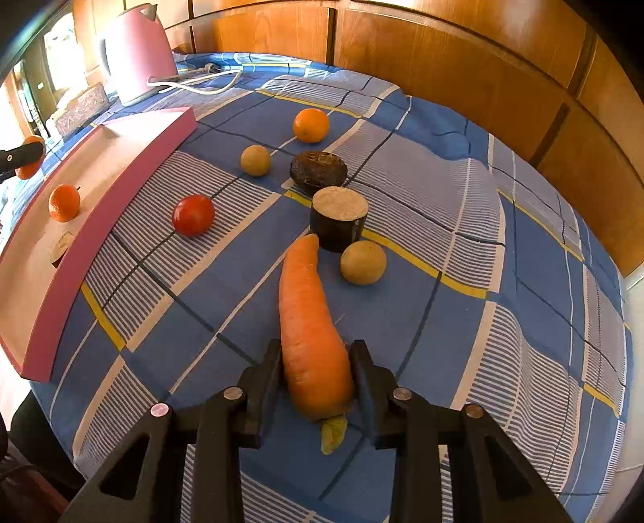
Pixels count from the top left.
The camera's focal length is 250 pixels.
the dark cut cylinder vs the dark wrinkled fruit nearer: dark cut cylinder
the carrot measured width (inches): 1.0
the red tomato depth estimate (inches): 5.6
the carrot distance to camera (inches): 4.5
